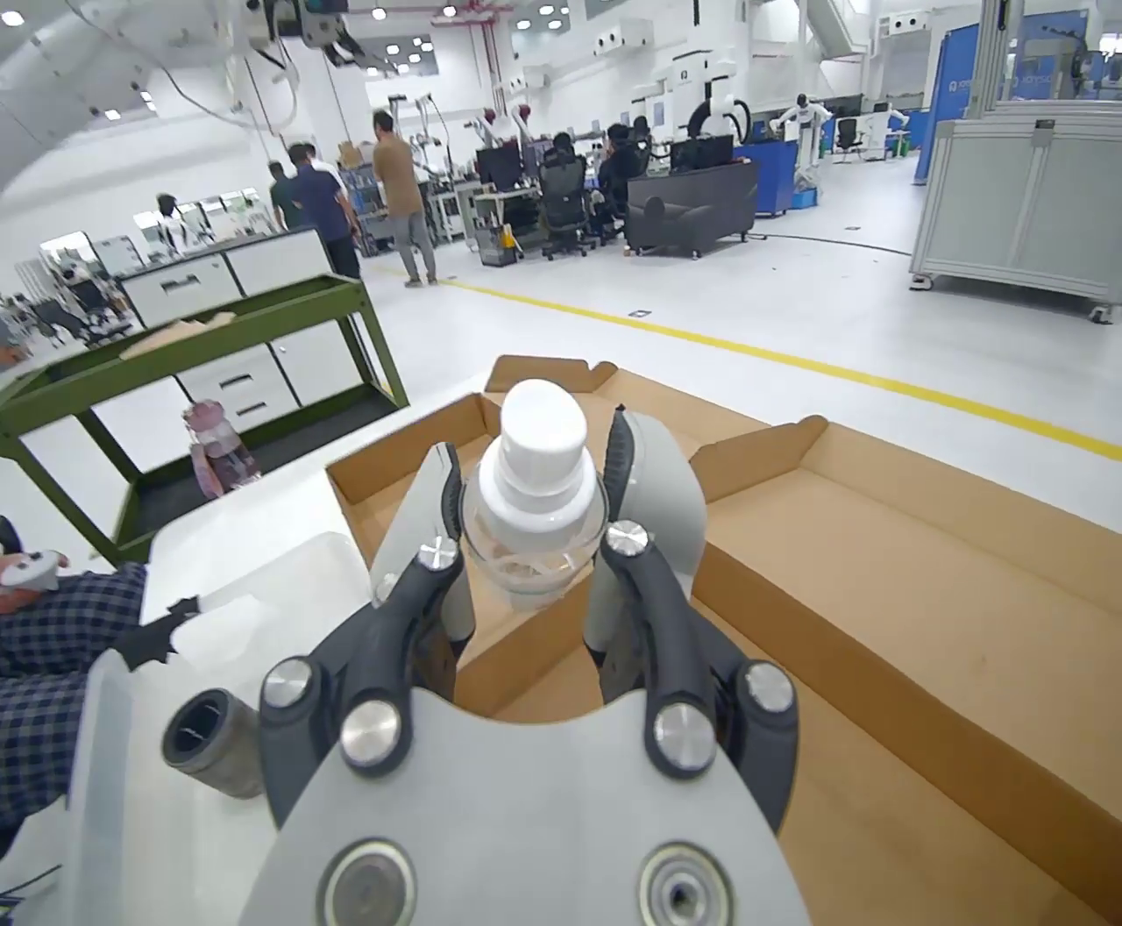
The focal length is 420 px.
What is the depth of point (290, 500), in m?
0.576
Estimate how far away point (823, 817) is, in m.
0.218
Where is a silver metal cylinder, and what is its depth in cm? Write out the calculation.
Pixel: (212, 734)
Opposite edges: (203, 782), (243, 702)
Span in pixels = √((243 - 203)² + (782 - 702)²) = 89 px
Real span ≈ 5.3 cm
Distance = focal length × real span / span in pixels = 420 × 5.3 / 89 = 25.0 cm
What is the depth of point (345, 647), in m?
0.076
